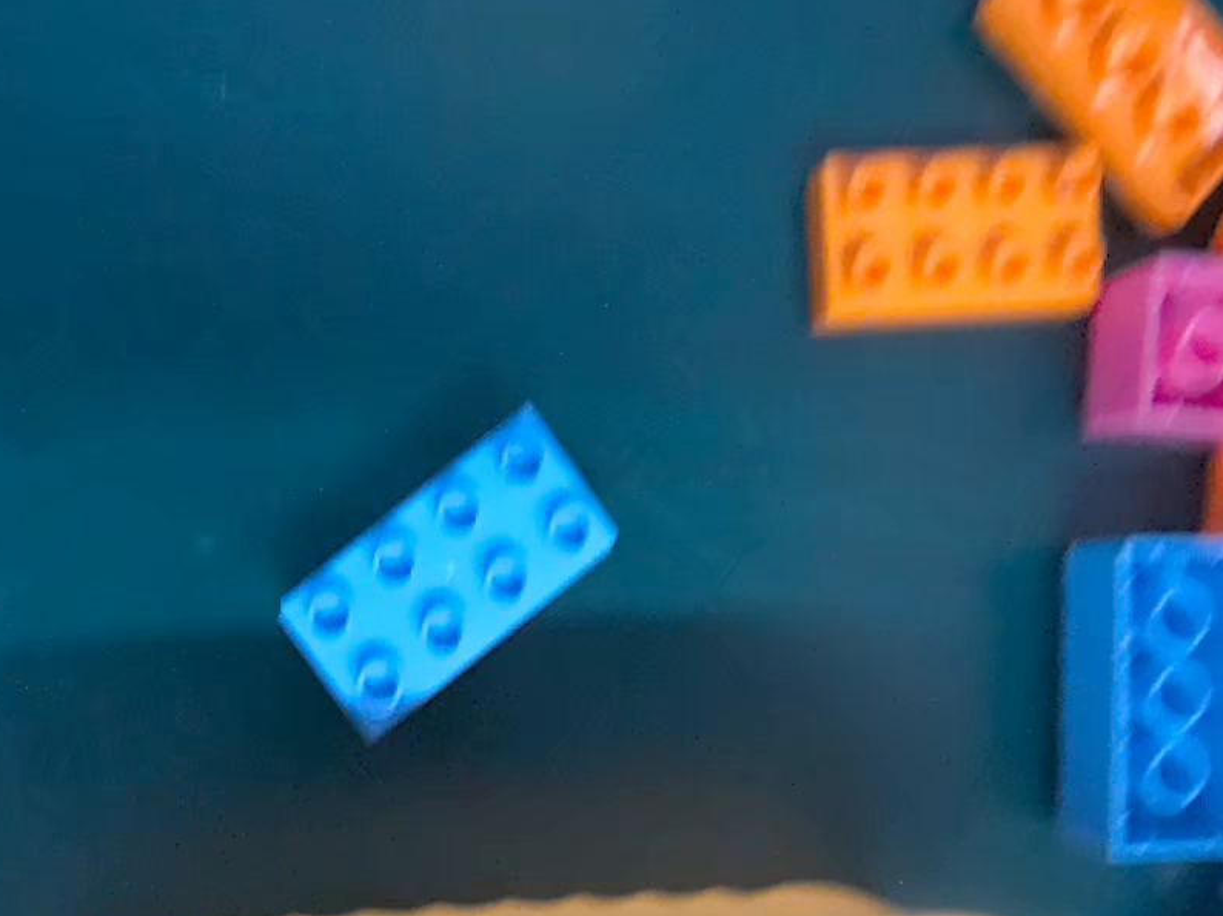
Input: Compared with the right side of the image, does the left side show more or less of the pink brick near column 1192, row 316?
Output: less
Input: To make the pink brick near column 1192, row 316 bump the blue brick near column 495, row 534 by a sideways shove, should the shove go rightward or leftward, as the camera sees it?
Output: leftward
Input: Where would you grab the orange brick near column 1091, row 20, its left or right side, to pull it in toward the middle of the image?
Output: left
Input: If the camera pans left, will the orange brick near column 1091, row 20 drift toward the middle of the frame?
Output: no
